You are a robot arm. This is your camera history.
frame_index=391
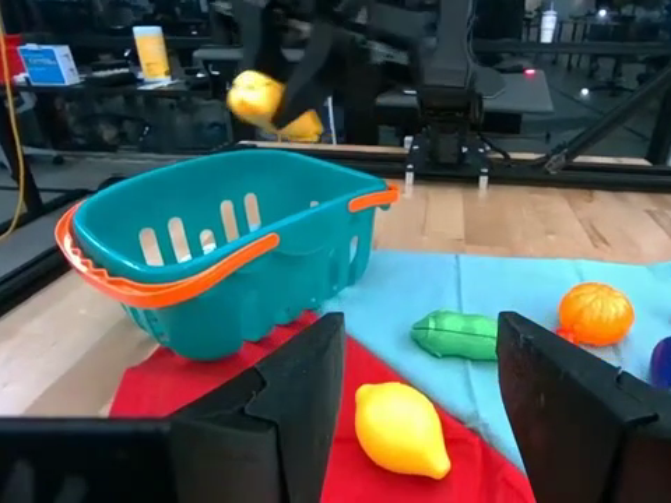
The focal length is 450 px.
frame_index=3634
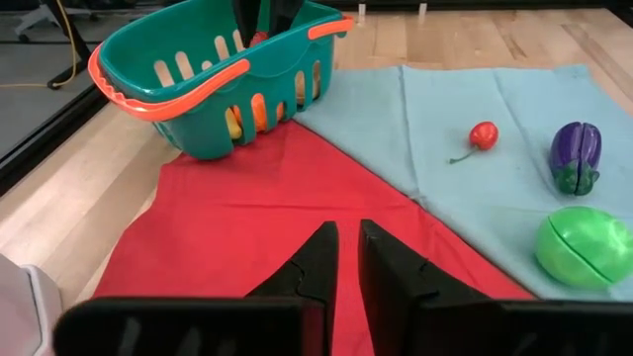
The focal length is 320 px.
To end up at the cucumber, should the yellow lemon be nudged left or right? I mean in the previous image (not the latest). right
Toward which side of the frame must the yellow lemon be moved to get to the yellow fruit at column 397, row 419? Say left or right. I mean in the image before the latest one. right
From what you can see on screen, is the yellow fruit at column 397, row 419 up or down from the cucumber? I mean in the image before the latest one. down
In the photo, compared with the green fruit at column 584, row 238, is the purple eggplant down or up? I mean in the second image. up
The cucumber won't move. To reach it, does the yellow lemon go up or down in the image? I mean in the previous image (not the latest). down
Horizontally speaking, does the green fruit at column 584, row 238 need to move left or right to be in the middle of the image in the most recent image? left
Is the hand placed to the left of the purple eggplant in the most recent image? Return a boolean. True
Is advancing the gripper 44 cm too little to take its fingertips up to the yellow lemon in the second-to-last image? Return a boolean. False
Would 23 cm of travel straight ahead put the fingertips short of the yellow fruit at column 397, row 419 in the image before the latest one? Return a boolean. False
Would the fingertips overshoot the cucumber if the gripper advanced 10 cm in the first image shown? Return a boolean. False
